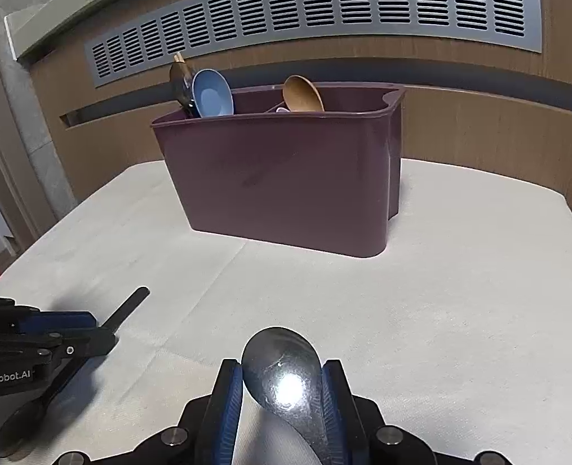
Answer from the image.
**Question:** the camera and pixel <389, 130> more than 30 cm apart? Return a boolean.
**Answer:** false

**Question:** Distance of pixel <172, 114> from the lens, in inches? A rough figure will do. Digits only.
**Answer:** 11

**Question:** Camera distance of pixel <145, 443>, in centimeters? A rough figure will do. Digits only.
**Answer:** 7

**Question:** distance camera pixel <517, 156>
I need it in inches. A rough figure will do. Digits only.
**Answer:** 12

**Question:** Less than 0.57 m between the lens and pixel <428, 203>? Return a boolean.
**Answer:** true

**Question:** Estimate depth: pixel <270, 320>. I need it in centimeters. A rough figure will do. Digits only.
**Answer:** 20

